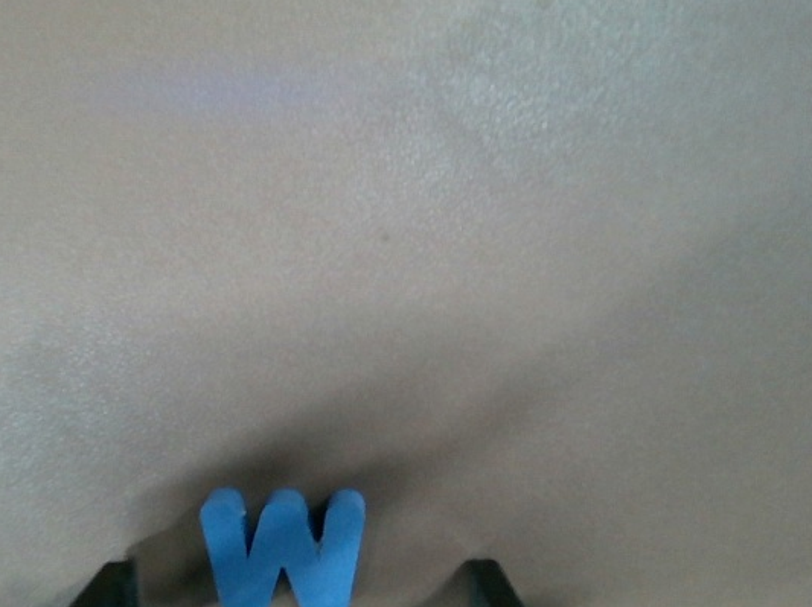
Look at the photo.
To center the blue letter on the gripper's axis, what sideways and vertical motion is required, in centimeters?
Getting the TCP in line with the blue letter takes 0.5 centimetres to the right and 1.4 centimetres up.

